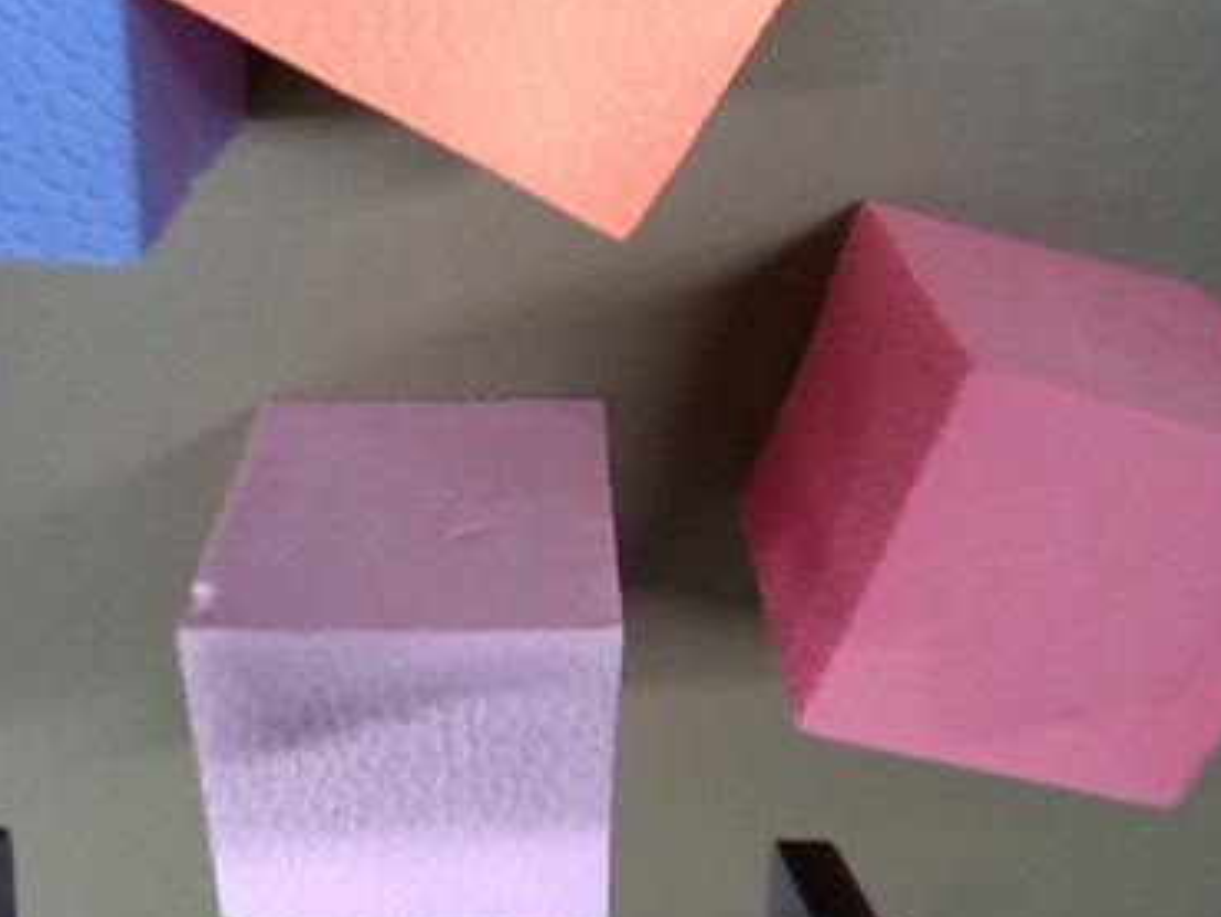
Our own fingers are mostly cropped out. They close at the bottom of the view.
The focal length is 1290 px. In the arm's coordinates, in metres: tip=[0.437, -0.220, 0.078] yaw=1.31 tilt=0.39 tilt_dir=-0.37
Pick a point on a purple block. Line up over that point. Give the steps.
Purple block: pixel (402, 640)
Where the gripper would land: (407, 787)
Offset right in the picture ≈ 0.000 m
Offset up in the picture ≈ 0.026 m
Picture right, in the arm's axes = (cos(yaw), sin(yaw)) = (cos(1.31), sin(1.31)) = (0.258, 0.966)
Picture up, in the arm's axes = (-sin(yaw), cos(yaw)) = (-0.966, 0.258)
Move = offset right × picture right + offset up × picture up = 0.000 × (0.258, 0.966) + 0.026 × (-0.966, 0.258) = (-0.025, 0.007) m
Goal = tip + move = (0.437, -0.220) + (-0.025, 0.007) = (0.412, -0.213) m
Distance to move = √((-0.025)² + 0.007²) = 0.026 m
Lined up before the move (within 0.02 m)? 0.026 ≥ 0.02, so no
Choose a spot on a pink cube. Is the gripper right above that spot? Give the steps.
Pink cube: pixel (1047, 504)
Where the gripper would land: (407, 787)
Offset right in the picture ≈ 0.083 m
Offset up in the picture ≈ 0.045 m
Picture right, in the arm's axes = (cos(yaw), sin(yaw)) = (cos(1.31), sin(1.31)) = (0.258, 0.966)
Picture up, in the arm's axes = (-sin(yaw), cos(yaw)) = (-0.966, 0.258)
Move = offset right × picture right + offset up × picture up = 0.083 × (0.258, 0.966) + 0.045 × (-0.966, 0.258) = (-0.022, 0.092) m
Goal = tip + move = (0.437, -0.220) + (-0.022, 0.092) = (0.415, -0.128) m
Distance to move = √((-0.022)² + 0.092²) = 0.095 m
Lined up (within 0.02 m)? 0.095 ≥ 0.02, so no
